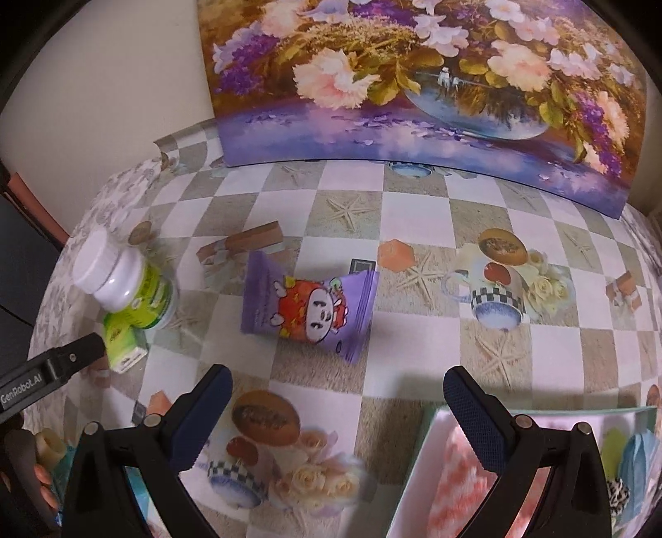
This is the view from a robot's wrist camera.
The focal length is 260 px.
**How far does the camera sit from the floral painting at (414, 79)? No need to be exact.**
~0.18 meters

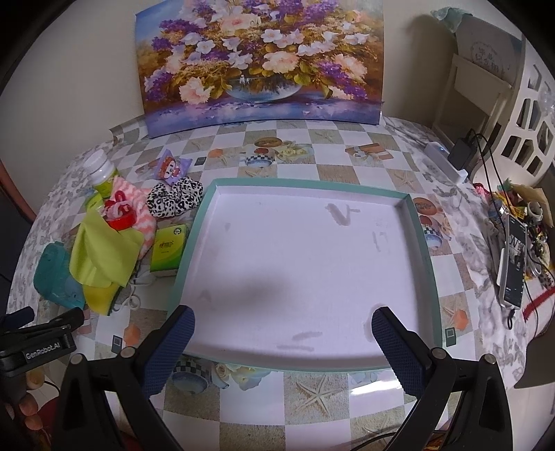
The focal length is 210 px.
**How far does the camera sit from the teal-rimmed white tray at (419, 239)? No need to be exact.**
~0.24 meters

